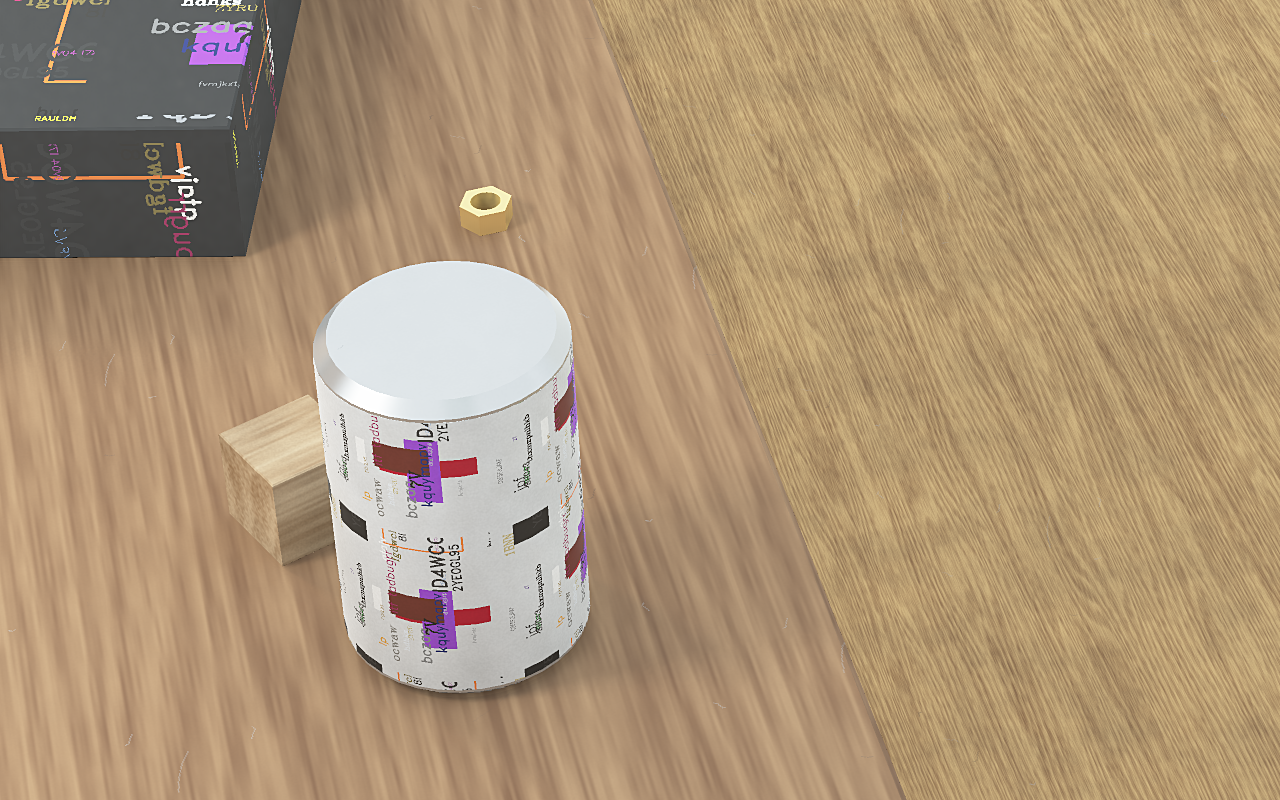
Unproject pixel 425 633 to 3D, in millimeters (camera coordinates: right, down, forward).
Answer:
(-62, 68, 1144)

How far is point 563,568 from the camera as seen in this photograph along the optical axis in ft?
3.770

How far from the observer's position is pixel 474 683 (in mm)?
1154

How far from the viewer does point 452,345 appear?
111.4 cm

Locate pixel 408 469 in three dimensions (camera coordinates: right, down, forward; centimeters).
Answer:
(-6.5, 2.0, 110.6)

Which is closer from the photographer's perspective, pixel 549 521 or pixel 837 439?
pixel 549 521

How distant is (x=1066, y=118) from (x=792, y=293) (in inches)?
11.93

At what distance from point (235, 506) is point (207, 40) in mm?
202

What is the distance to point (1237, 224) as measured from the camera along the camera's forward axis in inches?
113.83

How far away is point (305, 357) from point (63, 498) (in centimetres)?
10.0

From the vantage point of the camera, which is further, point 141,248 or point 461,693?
point 141,248

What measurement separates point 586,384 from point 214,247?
14.9cm

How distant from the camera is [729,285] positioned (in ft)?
9.381

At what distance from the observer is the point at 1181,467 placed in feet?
8.768

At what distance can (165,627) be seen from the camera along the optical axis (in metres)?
1.192

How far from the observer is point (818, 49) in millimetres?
3101

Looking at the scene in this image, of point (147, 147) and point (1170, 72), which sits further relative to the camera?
point (1170, 72)
